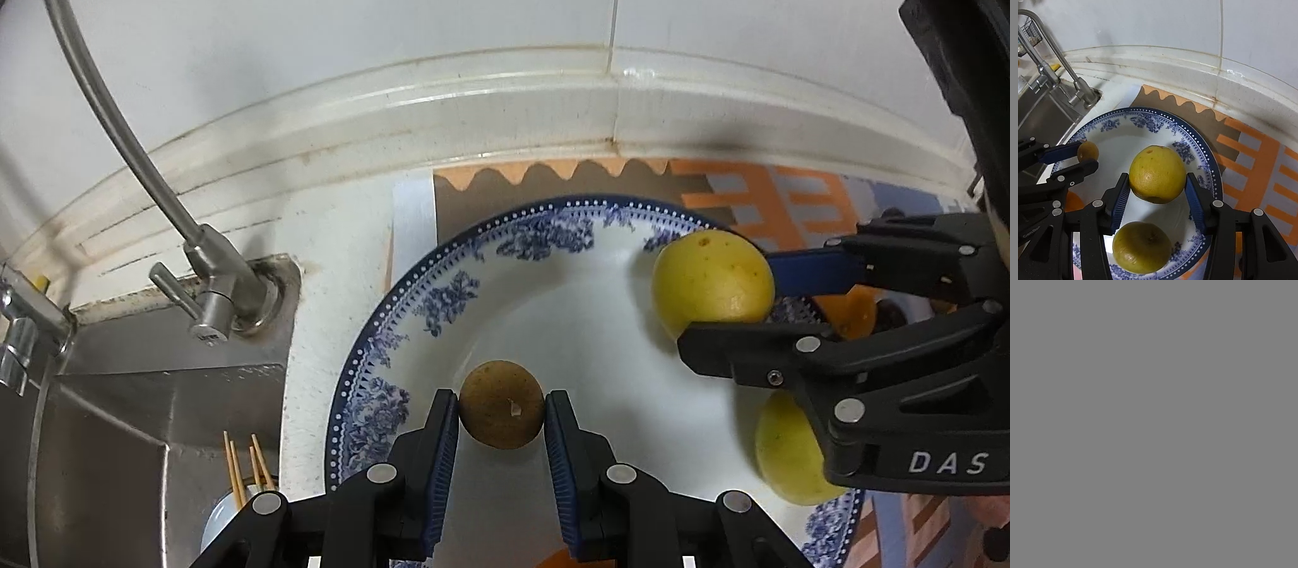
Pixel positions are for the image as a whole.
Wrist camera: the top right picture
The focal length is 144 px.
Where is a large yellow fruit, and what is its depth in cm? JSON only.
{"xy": [1157, 177], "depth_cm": 9.8}
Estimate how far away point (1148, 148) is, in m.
0.12
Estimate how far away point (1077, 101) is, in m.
0.23
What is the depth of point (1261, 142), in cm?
13.7
